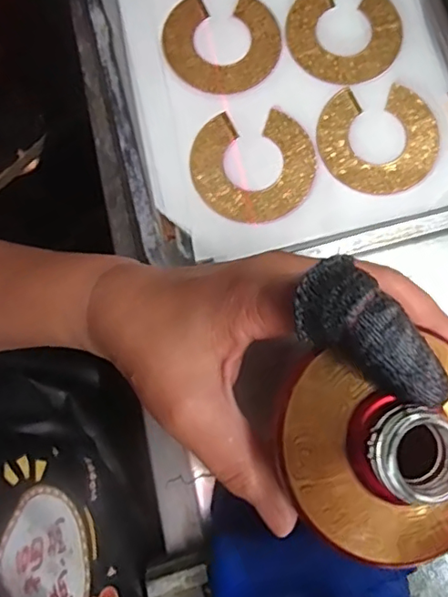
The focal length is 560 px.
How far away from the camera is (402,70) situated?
1.223 feet

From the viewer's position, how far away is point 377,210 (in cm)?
36.1

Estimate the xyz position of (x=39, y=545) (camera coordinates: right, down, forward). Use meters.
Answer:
(-0.086, 0.116, 0.295)

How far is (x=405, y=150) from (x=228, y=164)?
0.125 metres

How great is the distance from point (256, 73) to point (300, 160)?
0.241 ft

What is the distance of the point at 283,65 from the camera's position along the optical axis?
382 millimetres

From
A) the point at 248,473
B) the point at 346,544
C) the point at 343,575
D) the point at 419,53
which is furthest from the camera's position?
the point at 419,53

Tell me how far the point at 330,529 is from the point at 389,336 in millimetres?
66

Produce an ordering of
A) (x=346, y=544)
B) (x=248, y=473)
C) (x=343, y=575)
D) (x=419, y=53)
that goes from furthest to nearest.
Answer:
(x=419, y=53) > (x=343, y=575) > (x=248, y=473) > (x=346, y=544)

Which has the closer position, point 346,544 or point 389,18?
point 346,544

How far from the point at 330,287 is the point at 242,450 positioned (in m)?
0.075

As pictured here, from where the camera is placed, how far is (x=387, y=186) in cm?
36.5

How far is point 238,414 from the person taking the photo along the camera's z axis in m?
0.218

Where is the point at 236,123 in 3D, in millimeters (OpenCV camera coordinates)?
(9, -124, 380)

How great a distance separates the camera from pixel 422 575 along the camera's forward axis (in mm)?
334

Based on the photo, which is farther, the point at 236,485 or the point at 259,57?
the point at 259,57

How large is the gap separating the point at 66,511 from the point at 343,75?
32.5 cm

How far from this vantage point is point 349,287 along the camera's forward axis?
176 millimetres

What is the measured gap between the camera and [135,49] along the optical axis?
378mm

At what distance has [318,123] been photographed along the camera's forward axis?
1.230 ft

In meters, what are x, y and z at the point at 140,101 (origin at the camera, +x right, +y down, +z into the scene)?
(-0.056, -0.134, 0.370)

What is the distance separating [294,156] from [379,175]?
0.197ft

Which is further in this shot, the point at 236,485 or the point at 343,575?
the point at 343,575
